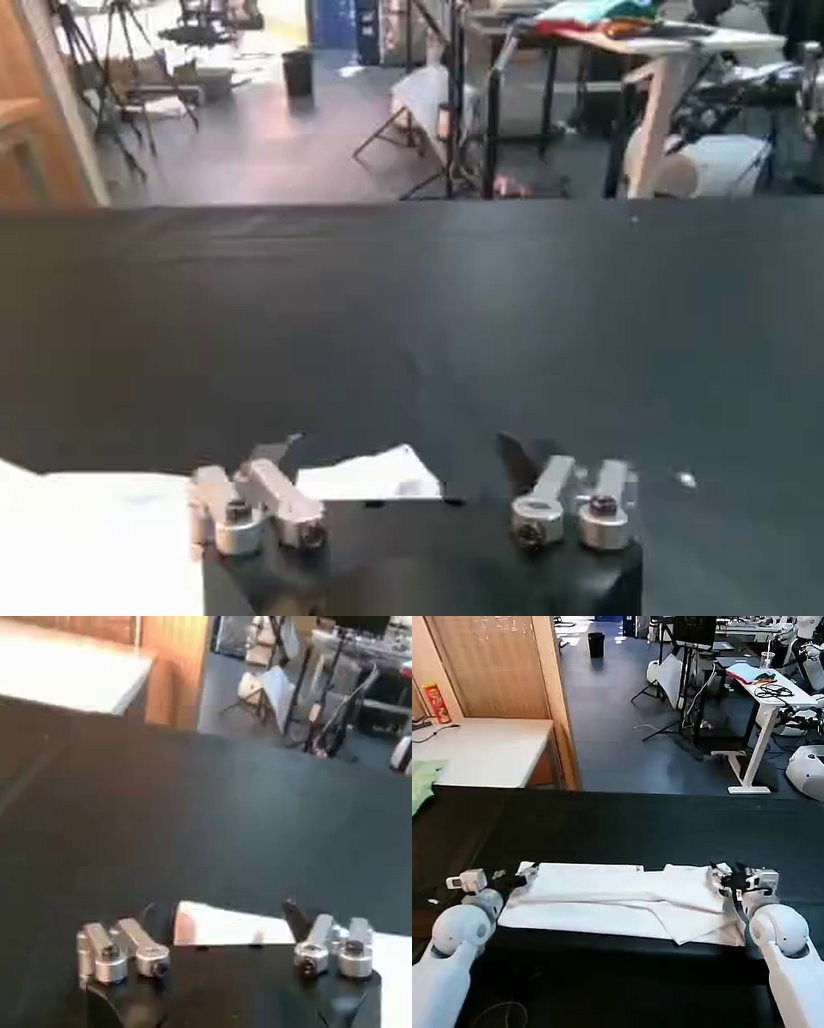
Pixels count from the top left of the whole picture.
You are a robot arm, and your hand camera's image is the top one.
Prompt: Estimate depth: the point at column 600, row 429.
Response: 26.2cm

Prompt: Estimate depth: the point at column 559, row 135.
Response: 371.4cm

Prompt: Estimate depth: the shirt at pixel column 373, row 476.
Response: 23.3cm

